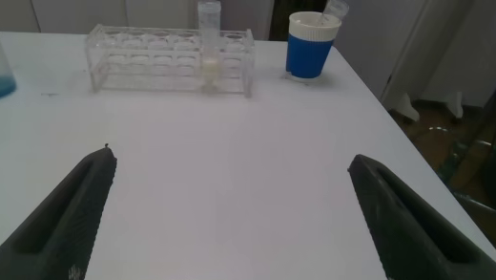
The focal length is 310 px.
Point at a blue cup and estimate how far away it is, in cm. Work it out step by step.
Pixel: (314, 32)
Edge pixels: (288, 45), (330, 47)
Span in pixels = sqrt((330 - 288)^2 + (47 - 45)^2) = 42 px
Actual span ≈ 6.3 cm
Distance from the camera = focal length * actual span / span in pixels = 310 * 6.3 / 42 = 46.5 cm
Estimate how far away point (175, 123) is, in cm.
40.6
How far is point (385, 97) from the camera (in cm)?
155.5
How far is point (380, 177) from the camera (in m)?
0.104
